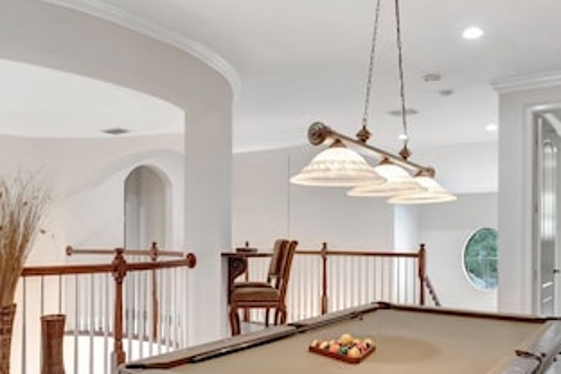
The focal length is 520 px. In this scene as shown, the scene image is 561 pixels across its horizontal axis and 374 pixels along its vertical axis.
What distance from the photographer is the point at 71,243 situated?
8.61m

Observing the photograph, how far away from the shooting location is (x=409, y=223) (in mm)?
8702

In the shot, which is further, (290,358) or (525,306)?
(525,306)

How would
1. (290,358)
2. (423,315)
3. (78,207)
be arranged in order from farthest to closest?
(78,207) > (423,315) > (290,358)

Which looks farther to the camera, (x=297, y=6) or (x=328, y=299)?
(x=328, y=299)

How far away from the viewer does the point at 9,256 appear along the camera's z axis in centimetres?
288

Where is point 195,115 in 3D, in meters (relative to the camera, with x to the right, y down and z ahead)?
(-0.70, -0.57, 4.41)

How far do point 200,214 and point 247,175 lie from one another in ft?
13.6

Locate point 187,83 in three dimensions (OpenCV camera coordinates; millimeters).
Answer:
(-693, -761, 4038)

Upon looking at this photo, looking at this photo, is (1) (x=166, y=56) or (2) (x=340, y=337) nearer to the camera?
(2) (x=340, y=337)

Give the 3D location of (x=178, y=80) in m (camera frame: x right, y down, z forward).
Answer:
(-0.74, -0.77, 3.96)

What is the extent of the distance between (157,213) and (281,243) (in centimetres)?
549

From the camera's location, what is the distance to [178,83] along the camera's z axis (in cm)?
396

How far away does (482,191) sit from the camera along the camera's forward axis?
8967 millimetres

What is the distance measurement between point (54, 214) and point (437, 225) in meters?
6.43

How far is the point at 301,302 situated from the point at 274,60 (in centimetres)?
455

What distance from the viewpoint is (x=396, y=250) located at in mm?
8003

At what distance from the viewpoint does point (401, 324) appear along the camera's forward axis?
2.89m

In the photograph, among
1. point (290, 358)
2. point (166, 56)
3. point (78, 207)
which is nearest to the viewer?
point (290, 358)

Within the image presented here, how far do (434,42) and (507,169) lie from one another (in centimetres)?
145

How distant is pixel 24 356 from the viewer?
3202 millimetres

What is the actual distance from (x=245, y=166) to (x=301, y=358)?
6573mm

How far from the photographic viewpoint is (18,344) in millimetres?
6414
